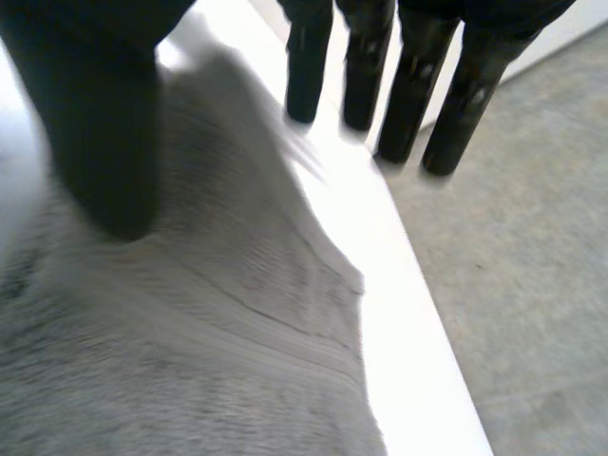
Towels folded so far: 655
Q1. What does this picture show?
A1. A dark gripper with several fingers hovers over a grey towel lying at the edge of a white surface.

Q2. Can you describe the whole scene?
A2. A grey, textured towel with a smooth woven band lies on a white surface. Dark gripper fingers reach in from the top of the view, looking blurry and shadowed. Beyond the surface's edge, a mottled grey-beige floor can be seen.

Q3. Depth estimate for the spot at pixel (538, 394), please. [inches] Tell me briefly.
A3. The distance from the camera to the spot at pixel (538, 394) is 21.6 in.

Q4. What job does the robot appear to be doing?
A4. It seems to be handling or folding a grey towel on a white surface.

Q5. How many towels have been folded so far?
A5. 655 towels

